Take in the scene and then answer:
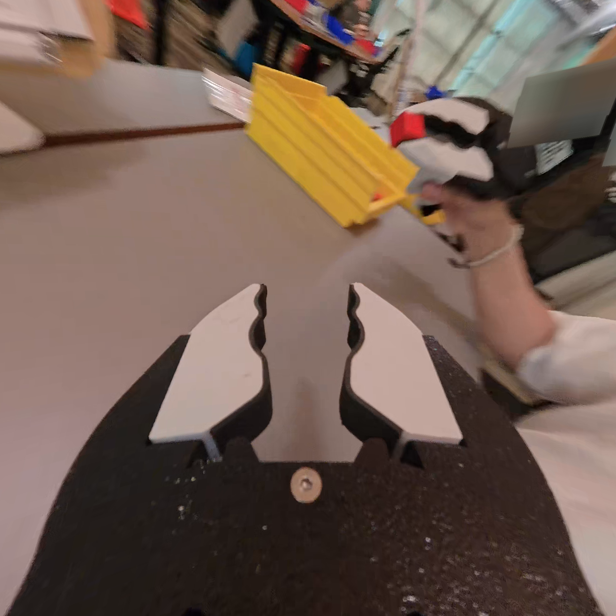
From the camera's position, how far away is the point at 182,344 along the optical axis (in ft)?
0.284

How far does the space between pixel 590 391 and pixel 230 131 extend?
661mm

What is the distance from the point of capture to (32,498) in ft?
0.454

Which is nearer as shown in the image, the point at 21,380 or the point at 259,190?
the point at 21,380

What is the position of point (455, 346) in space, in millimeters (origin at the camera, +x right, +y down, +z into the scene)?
(238, 61, 417)

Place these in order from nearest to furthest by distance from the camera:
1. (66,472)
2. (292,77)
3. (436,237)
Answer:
(66,472) < (292,77) < (436,237)

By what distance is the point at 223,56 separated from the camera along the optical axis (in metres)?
2.902

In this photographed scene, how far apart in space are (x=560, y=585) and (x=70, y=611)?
73mm

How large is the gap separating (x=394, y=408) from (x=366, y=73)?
504.7 cm

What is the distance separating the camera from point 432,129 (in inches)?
9.41

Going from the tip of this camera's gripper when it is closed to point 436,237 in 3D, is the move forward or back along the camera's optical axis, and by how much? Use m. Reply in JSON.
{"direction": "forward", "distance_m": 0.524}

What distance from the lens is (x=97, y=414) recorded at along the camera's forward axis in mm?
170

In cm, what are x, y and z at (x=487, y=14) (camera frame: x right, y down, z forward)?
(302.7, -496.3, 436.7)

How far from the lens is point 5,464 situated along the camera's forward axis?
0.141 m

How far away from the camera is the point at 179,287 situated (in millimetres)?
248

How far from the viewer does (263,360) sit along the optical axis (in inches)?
3.20

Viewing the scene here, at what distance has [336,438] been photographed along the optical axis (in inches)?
9.27

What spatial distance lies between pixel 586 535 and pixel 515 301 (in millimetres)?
255

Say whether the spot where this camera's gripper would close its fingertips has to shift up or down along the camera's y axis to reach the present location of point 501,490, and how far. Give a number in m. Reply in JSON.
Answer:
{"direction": "down", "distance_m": 0.048}

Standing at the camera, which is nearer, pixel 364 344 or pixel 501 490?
pixel 501 490

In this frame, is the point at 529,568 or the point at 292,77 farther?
the point at 292,77

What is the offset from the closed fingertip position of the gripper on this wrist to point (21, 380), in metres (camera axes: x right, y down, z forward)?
(-0.179, 0.057, 0.019)

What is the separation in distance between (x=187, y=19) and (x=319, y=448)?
4.752 metres

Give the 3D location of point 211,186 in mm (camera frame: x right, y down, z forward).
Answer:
(-133, -168, 357)

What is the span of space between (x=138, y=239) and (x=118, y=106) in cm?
25.1

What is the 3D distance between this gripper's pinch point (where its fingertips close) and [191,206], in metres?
0.252

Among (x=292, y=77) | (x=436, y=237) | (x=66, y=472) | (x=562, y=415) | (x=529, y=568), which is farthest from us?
(x=436, y=237)
